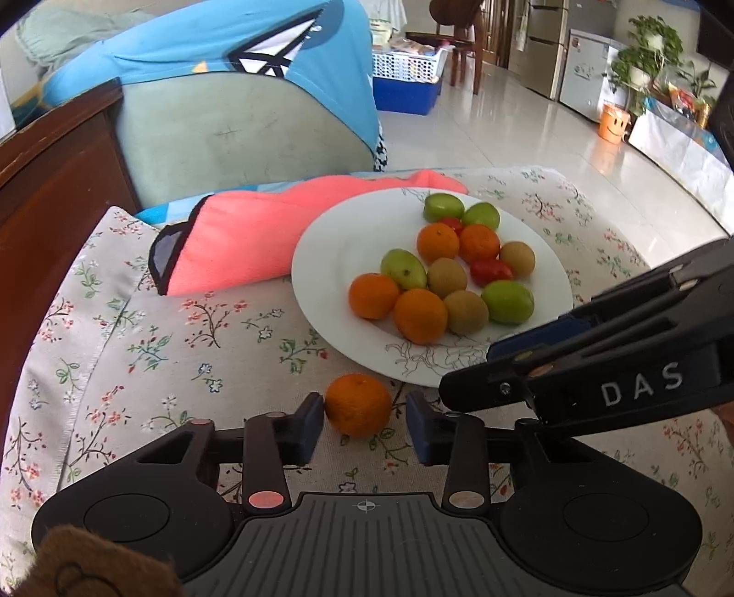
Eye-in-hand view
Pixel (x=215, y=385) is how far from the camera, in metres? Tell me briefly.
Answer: The camera is separated from pixel (x=215, y=385) by 0.193 m.
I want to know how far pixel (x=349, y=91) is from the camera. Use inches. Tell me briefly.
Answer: The range from the camera to pixel (x=349, y=91) is 12.4 in.
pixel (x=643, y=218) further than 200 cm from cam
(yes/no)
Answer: no
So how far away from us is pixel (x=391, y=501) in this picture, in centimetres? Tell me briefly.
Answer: Relative to the camera, pixel (x=391, y=501) sits at a depth of 5.9 cm.
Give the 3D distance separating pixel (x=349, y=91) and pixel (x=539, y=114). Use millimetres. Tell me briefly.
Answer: As the crow flies, pixel (x=349, y=91) to pixel (x=539, y=114) is 2286 mm.
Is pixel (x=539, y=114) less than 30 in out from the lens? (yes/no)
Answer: no
